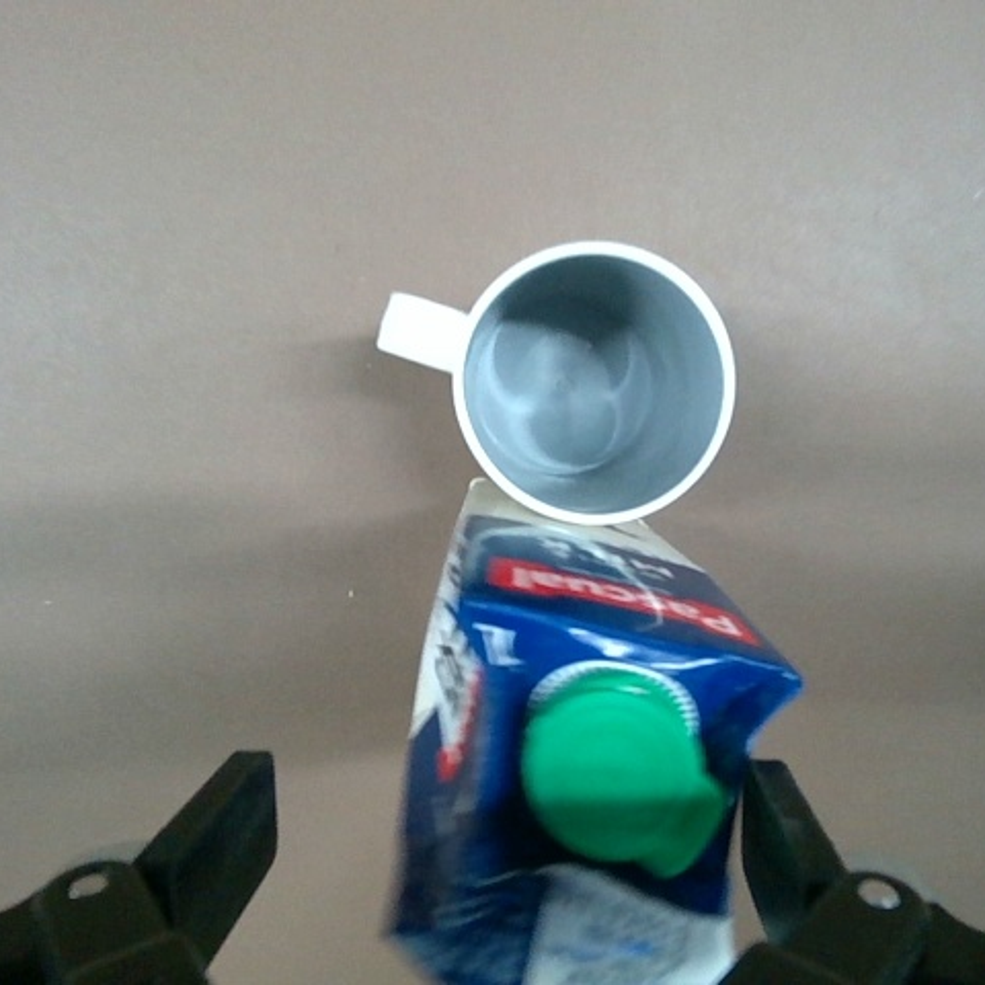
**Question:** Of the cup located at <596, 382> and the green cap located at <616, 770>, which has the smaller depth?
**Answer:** It's the green cap.

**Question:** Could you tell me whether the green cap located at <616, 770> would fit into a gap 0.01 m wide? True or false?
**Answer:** False

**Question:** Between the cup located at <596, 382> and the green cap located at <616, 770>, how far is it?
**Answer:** The distance is about 0.216 m.

